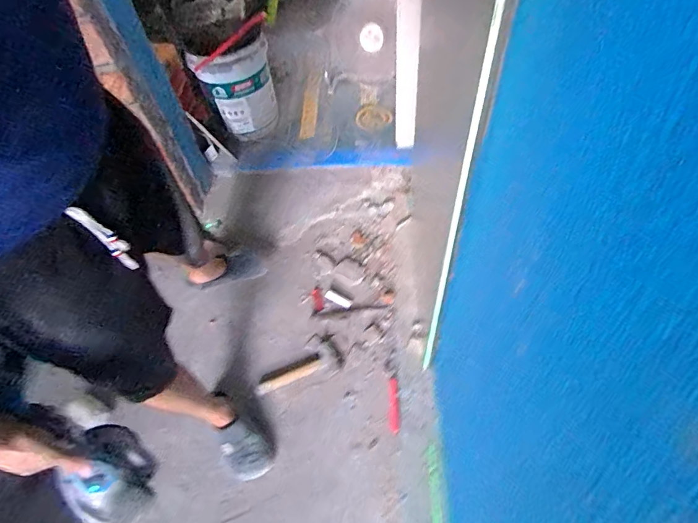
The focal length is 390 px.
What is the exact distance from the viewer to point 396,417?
0.980m

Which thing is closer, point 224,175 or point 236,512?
point 236,512

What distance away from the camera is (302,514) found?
0.869m

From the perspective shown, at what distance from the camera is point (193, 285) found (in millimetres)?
1178

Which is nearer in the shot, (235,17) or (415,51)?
(415,51)

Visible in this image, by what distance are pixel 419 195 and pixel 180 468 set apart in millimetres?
1017

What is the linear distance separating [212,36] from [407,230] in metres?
1.007

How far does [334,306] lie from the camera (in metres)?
1.168

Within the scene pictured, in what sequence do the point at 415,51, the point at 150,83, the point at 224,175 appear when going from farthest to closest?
1. the point at 224,175
2. the point at 415,51
3. the point at 150,83

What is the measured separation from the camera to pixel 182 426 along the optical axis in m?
0.956

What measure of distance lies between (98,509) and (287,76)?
1.620 m

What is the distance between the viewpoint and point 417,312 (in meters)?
1.105

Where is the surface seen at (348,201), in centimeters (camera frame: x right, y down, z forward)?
(-0.1, -20.7, 136.3)

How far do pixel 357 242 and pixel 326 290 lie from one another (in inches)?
7.85

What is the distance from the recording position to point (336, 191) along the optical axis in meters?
1.391

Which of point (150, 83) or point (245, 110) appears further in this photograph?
point (245, 110)

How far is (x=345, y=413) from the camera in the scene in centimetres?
99.8

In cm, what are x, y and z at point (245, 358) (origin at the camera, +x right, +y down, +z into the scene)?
(-29.0, 27.4, 110.7)

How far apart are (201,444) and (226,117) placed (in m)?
1.084

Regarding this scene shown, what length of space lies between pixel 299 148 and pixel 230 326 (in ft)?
2.350

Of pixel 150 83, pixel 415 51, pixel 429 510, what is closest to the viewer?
pixel 429 510

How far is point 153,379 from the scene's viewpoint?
2.278 feet

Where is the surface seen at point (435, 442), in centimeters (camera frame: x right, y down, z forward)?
(20.2, 42.1, 91.3)
